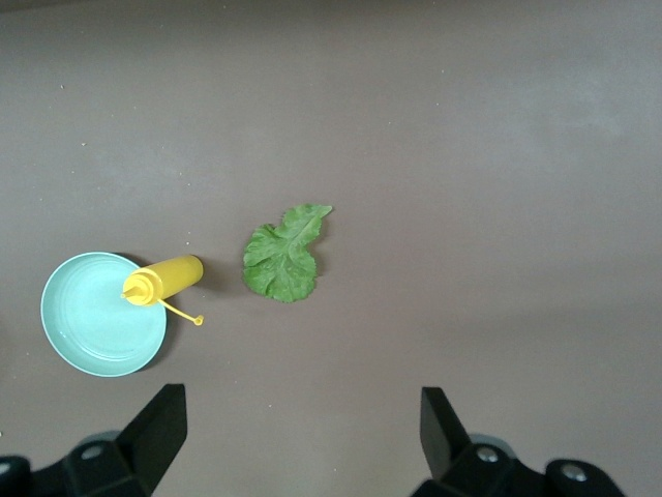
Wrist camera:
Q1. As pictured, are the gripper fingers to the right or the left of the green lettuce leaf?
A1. right

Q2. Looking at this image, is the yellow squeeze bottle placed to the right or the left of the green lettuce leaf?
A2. left

